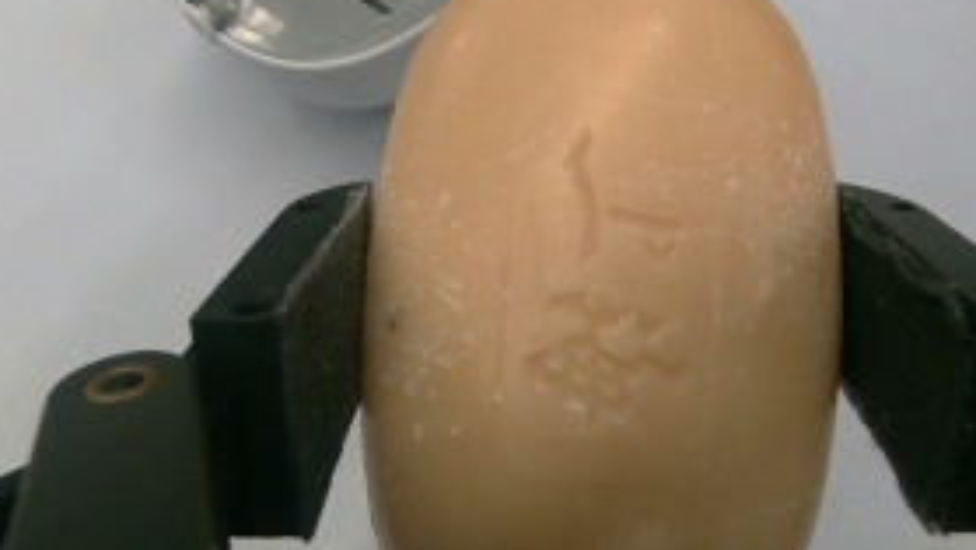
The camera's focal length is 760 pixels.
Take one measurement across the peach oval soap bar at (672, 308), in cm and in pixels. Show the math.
Real span ≈ 5.7 cm
Edges: (369, 308), (837, 308)
Span in pixels = 837 - 369 = 468 px
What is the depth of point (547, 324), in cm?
8.0
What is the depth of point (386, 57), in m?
0.162
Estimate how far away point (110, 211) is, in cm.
20.3
